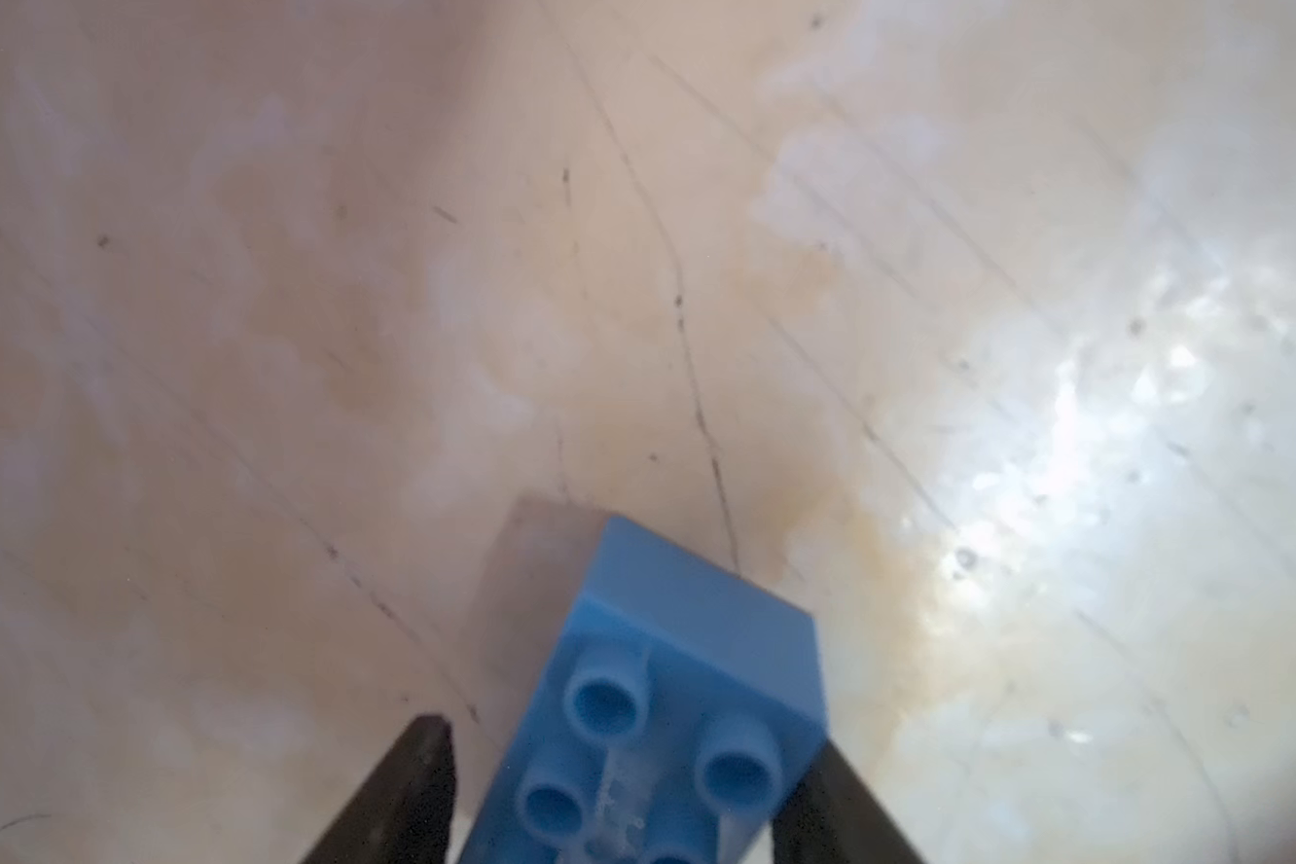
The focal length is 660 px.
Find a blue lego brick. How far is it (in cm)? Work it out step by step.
Location: (676, 719)
Edge pixels: (516, 736), (751, 840)
Span in pixels = √((751 − 516)² + (840 − 736)²) = 257 px
Actual span ≈ 3.0 cm
Depth = focal length × actual span / span in pixels = 660 × 3.0 / 257 = 7.7 cm
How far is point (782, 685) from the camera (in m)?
0.074
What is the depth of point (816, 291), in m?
0.079
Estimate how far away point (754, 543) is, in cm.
8.9
